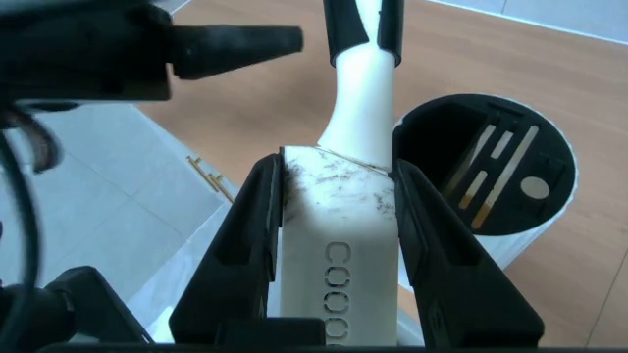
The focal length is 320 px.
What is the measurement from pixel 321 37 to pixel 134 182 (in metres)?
0.798

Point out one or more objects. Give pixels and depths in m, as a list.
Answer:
- holder [544, 210]: 0.235 m
- white spatula [343, 235]: 0.122 m

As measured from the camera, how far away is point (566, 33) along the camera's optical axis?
60.7 cm

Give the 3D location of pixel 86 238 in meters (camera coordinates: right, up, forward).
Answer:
(-0.751, -0.212, 1.061)

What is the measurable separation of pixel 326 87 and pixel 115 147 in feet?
2.398

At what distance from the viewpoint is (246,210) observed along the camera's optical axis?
10.0cm

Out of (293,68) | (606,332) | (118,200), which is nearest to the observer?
(606,332)

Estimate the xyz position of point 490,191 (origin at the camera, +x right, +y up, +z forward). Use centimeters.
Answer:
(14.2, -1.3, 25.2)

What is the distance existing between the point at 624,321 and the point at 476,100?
309mm

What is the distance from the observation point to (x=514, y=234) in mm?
231

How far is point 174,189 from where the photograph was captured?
123.5 centimetres

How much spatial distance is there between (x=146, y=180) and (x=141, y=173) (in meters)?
0.039

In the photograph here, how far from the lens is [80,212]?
100.5 cm

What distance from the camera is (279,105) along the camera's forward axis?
0.655m

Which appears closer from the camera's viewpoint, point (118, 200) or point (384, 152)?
point (384, 152)

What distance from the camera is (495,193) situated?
0.822 feet

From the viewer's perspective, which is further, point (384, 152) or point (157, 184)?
point (157, 184)

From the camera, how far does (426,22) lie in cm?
71.2
